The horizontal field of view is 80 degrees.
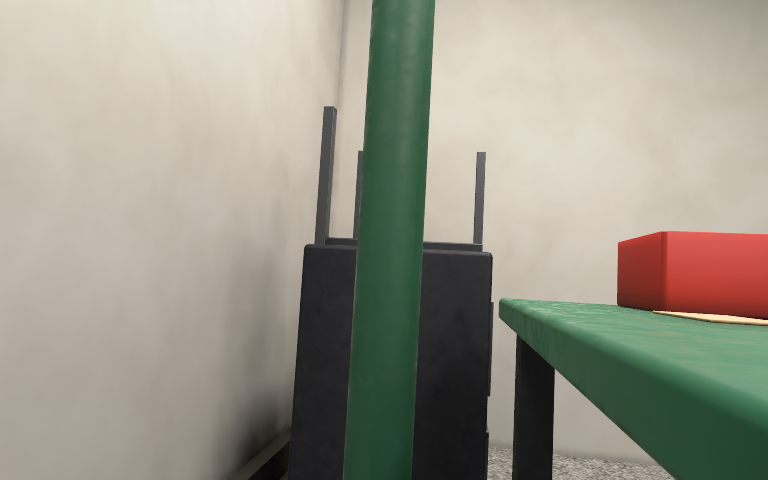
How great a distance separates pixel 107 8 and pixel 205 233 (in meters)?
0.605

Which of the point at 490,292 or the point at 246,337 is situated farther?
the point at 246,337

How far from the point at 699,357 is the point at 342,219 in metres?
2.347

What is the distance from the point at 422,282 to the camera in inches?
50.47

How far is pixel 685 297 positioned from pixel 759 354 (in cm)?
52.5

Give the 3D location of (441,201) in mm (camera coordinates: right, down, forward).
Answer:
(308, -206, 2450)

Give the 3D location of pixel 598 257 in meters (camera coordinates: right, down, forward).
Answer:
(1.076, 0.088, 2.292)

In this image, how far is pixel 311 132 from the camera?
2202 millimetres

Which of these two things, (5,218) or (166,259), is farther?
(166,259)

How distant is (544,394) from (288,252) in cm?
131.4

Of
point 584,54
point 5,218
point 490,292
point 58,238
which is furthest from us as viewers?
point 584,54

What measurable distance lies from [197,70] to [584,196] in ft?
6.197

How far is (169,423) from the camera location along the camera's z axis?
1.204m

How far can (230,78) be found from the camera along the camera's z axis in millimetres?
1437

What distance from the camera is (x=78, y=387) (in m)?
0.909

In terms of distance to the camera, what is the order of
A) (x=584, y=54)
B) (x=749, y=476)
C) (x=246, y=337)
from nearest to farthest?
(x=749, y=476), (x=246, y=337), (x=584, y=54)

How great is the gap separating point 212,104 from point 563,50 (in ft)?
6.252

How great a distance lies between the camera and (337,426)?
1.284m

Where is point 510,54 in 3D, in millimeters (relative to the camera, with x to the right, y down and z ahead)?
(682, -999, 2461)

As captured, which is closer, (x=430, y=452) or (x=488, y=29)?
(x=430, y=452)

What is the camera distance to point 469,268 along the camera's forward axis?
126.4 centimetres

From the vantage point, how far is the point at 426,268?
1284 mm

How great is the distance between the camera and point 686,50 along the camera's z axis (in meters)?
2.314
